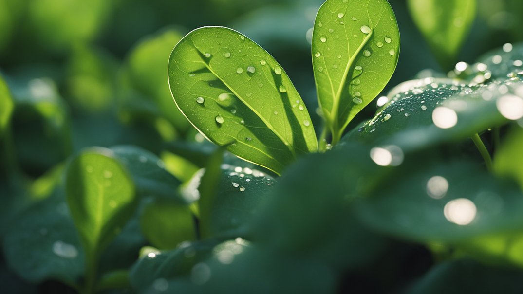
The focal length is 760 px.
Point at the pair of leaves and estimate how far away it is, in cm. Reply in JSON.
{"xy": [266, 90], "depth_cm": 14.0}
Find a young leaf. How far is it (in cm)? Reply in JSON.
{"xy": [352, 53], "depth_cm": 14.0}
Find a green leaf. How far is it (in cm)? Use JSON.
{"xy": [447, 204], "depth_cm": 10.7}
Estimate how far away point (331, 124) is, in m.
0.14
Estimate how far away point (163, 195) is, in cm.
14.3
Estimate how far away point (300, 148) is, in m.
0.14
